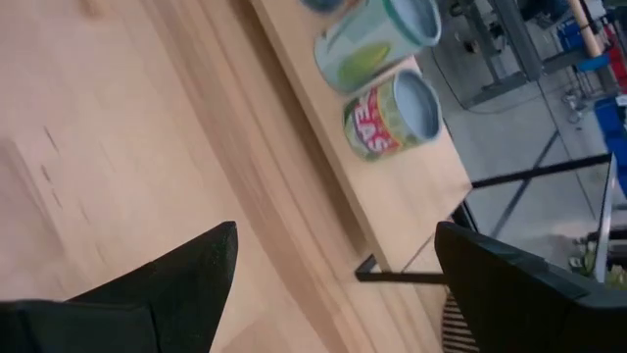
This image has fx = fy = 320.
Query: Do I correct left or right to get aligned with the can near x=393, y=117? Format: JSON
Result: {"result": "right"}
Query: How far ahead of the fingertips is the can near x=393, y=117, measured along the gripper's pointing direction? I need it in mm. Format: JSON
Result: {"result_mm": 148}
